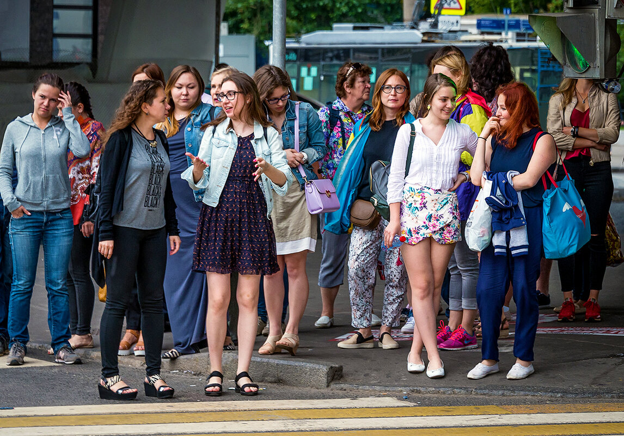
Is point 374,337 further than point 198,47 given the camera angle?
No

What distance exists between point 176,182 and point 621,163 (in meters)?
33.7

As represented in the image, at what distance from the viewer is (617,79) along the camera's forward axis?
1276 centimetres

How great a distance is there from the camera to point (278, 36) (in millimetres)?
17266

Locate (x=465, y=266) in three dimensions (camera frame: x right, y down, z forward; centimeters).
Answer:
(116, 37, 1302)

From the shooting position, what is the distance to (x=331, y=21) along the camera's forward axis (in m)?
73.6

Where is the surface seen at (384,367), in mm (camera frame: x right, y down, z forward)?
(495, 1024, 11820)

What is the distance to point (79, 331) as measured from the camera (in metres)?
13.7

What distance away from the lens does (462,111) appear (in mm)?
12891

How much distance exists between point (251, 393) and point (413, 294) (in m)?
1.42

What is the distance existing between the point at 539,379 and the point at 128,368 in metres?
3.20

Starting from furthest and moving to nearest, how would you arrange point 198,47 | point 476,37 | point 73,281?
point 476,37
point 198,47
point 73,281

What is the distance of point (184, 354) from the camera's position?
1270 cm

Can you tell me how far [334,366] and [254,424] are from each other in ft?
6.63

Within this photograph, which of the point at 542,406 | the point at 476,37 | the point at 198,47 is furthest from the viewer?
the point at 476,37

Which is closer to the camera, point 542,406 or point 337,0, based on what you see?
point 542,406

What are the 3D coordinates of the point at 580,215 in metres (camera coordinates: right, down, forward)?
(1.76, -0.02, 11.28)

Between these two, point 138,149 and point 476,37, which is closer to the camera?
point 138,149

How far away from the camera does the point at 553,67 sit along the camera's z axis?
146ft

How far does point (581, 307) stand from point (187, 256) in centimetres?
496

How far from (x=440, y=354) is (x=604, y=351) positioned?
1.19 meters

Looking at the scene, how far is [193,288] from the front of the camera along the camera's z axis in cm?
1277

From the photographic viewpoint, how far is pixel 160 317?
1090cm
